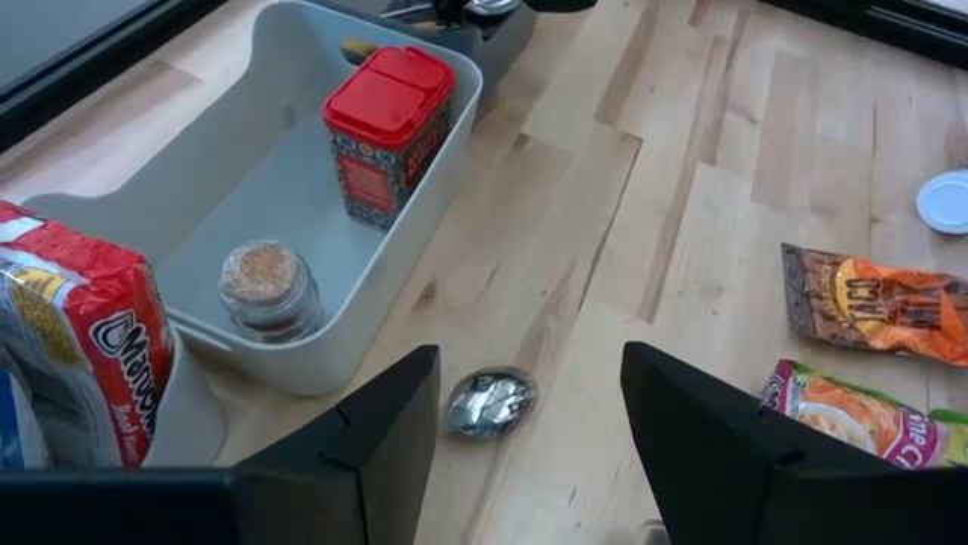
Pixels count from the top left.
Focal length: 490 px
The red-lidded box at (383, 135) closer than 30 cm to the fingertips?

Yep.

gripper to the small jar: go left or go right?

left

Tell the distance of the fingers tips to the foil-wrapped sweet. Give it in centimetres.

14.7

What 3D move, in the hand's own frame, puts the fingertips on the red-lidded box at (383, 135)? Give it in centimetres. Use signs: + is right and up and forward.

(-6.0, 3.9, 14.3)

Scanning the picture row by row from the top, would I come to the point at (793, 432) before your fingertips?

Nope.

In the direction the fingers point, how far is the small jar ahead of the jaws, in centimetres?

9.2

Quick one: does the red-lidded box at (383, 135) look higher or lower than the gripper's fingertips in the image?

Higher.

